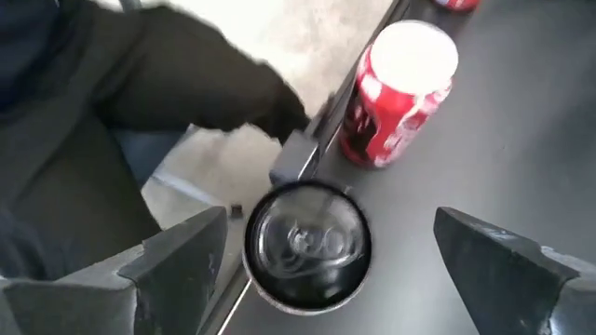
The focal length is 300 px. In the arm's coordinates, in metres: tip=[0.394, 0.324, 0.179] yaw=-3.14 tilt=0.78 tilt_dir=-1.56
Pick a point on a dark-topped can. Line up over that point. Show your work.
Dark-topped can: at (307, 244)
Spot straight below the gripper: (327, 230)
Error right in the image ≈ -0.008 m
Error up in the image ≈ -0.006 m
Image right, in the arm's axes = (cos(yaw), sin(yaw)) = (cos(-3.14), sin(-3.14)) = (-1.000, -0.002)
Image up, in the arm's axes = (-sin(yaw), cos(yaw)) = (0.002, -1.000)
Move = error right * image right + error up * image up = -0.008 * (-1.000, -0.002) + (-0.006) * (0.002, -1.000) = (0.008, 0.006) m
New position = tip + move = (0.394, 0.324) + (0.008, 0.006) = (0.402, 0.330) m
Distance to move = sqrt(0.008^2 + 0.006^2) = 0.010 m
Lined up already (within 0.02 m)? 0.010 < 0.02, so yes
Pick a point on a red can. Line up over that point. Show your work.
Red can: at (396, 93)
Spot straight below the gripper: (327, 230)
Error right in the image ≈ 0.049 m
Error up in the image ≈ 0.095 m
Image right, in the arm's axes = (cos(yaw), sin(yaw)) = (cos(-3.14), sin(-3.14)) = (-1.000, -0.002)
Image up, in the arm's axes = (-sin(yaw), cos(yaw)) = (0.002, -1.000)
Move = error right * image right + error up * image up = 0.049 * (-1.000, -0.002) + 0.095 * (0.002, -1.000) = (-0.049, -0.095) m
New position = tip + move = (0.394, 0.324) + (-0.049, -0.095) = (0.345, 0.229) m
Distance to move = sqrt((-0.049)^2 + (-0.095)^2) = 0.107 m
Lined up already (within 0.02 m)? 0.107 >= 0.02, so no
